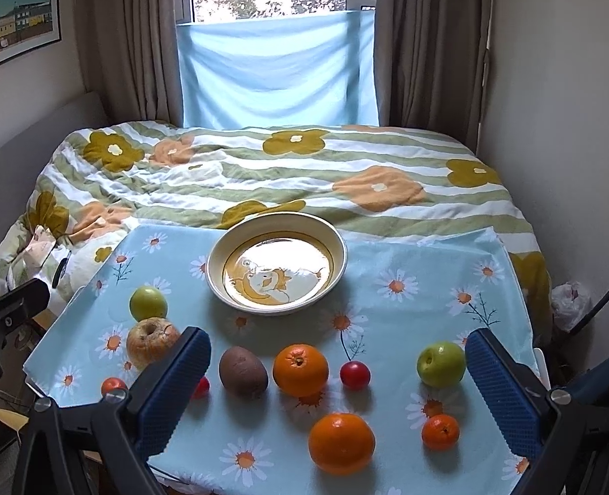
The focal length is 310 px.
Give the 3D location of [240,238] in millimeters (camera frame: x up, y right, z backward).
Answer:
(14, -103, -482)

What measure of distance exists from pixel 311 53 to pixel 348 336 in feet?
5.026

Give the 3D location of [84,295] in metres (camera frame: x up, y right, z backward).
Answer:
(-0.077, -0.361, -0.394)

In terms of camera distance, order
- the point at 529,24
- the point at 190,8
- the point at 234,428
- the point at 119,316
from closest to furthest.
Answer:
the point at 234,428
the point at 119,316
the point at 529,24
the point at 190,8

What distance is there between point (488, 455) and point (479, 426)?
37 millimetres

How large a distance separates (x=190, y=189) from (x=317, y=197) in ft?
1.570

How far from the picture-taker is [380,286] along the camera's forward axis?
410mm

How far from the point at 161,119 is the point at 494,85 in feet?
5.890

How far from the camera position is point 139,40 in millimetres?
1157

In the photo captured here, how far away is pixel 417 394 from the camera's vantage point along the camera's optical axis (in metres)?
0.287

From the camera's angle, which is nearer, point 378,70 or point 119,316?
point 119,316

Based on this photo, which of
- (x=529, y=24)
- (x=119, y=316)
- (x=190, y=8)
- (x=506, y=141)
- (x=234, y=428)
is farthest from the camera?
(x=190, y=8)

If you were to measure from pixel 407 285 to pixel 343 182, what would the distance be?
631mm

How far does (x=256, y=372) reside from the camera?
0.296 m

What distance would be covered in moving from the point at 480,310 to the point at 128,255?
23.34 inches

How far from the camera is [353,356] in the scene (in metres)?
0.334

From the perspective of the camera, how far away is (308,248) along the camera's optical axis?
18.44 inches

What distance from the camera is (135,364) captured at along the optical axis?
29.5 cm

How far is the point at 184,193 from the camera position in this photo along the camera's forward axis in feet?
3.337

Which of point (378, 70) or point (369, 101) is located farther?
point (369, 101)

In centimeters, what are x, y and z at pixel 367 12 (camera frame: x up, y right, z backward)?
(121.1, 28.6, -119.2)

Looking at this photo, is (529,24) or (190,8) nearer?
(529,24)

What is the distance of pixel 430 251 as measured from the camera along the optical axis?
0.455m
